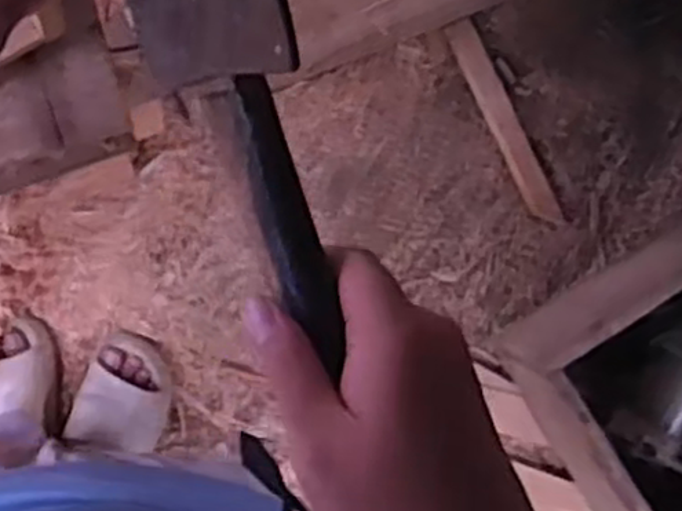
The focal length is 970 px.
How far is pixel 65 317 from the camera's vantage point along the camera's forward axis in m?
1.322

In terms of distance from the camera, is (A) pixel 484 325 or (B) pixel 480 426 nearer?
(B) pixel 480 426

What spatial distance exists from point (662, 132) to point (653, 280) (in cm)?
34.8

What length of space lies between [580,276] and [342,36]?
1.597 ft

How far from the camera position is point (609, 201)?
4.692 ft

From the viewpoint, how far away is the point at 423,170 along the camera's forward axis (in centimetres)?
137.6

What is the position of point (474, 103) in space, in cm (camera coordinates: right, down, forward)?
(19.3, -22.0, 140.0)

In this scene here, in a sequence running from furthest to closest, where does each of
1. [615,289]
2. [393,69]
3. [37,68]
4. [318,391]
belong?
[393,69] > [615,289] > [37,68] > [318,391]

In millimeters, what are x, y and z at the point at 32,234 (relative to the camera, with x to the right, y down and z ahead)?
(-394, -27, 1231)

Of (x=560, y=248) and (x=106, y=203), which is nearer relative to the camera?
(x=106, y=203)

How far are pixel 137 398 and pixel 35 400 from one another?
0.137 m

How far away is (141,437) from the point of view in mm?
1335

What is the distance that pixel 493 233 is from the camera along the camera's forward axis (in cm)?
140.3

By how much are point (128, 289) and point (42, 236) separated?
0.458 ft

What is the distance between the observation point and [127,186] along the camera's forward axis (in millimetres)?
1270

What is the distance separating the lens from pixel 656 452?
1180 mm

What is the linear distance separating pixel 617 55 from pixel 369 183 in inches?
16.69

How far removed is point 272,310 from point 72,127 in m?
0.263

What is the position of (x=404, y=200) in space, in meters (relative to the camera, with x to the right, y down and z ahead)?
(0.089, -0.079, 1.373)

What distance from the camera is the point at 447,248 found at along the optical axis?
4.544ft

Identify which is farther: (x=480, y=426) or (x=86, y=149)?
(x=86, y=149)

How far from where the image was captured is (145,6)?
394 millimetres

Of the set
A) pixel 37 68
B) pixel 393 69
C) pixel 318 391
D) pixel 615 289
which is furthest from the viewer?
pixel 393 69
